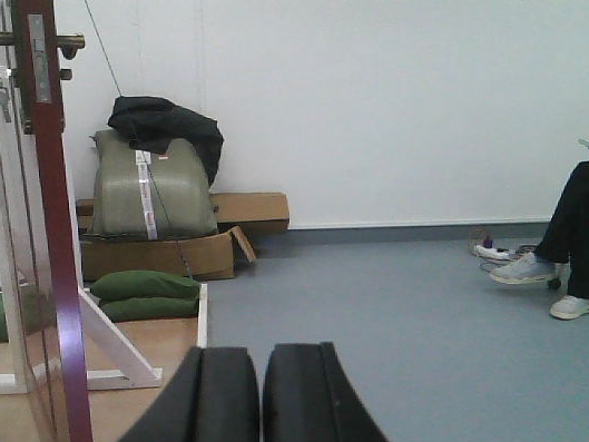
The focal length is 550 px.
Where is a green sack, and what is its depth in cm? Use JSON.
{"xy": [121, 284], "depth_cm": 229.4}
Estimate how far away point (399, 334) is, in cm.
220.2
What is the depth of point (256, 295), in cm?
260.5
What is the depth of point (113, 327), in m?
1.76
